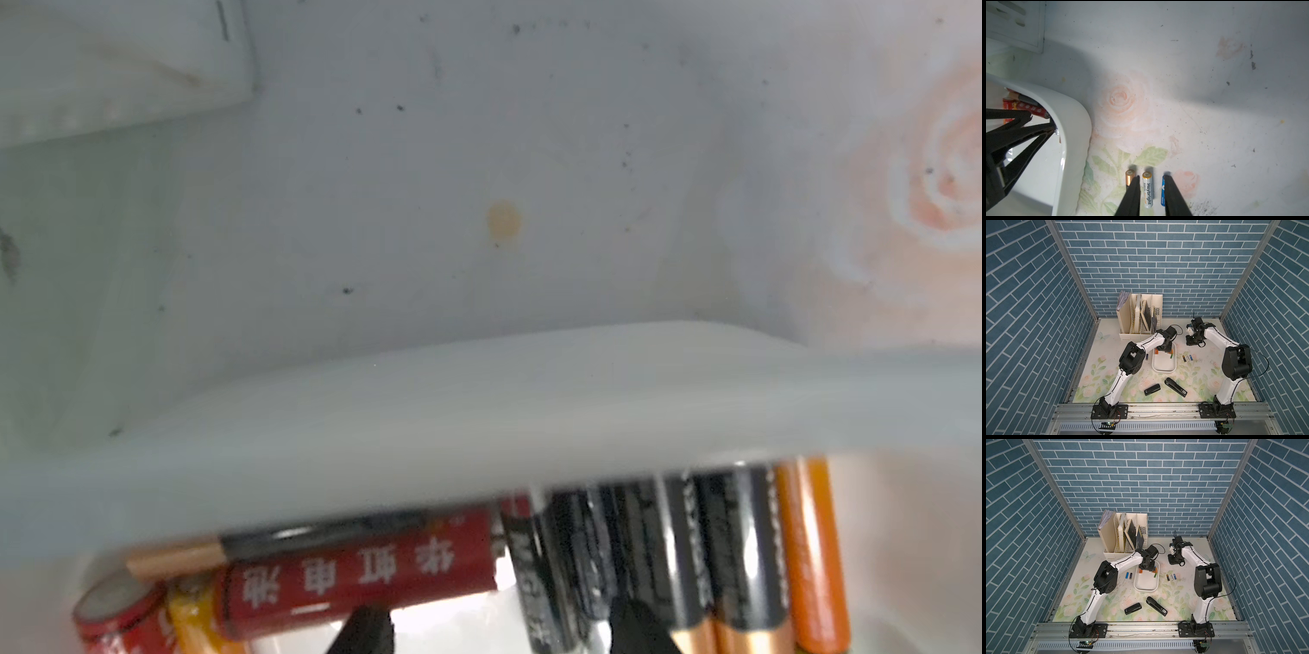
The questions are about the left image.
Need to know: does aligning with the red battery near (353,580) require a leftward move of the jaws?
yes
